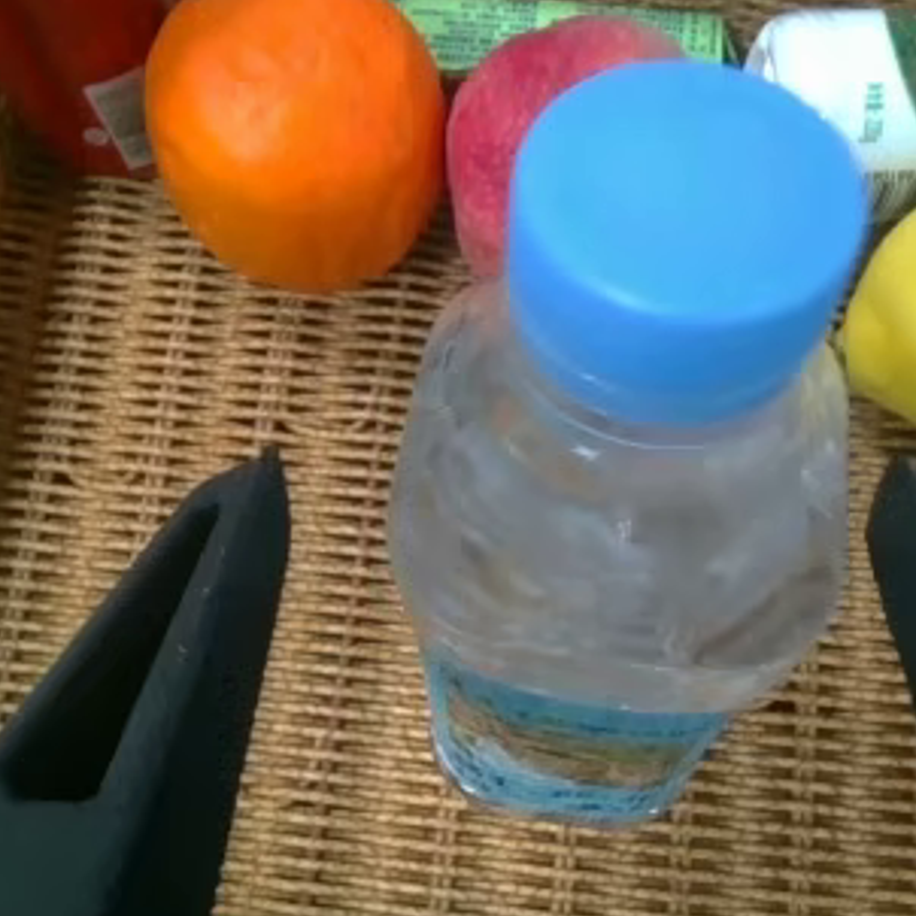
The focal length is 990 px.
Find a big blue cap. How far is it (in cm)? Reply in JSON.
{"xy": [687, 192], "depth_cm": 8.6}
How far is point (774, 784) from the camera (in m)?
0.243
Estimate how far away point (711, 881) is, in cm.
23.7
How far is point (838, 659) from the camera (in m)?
0.252
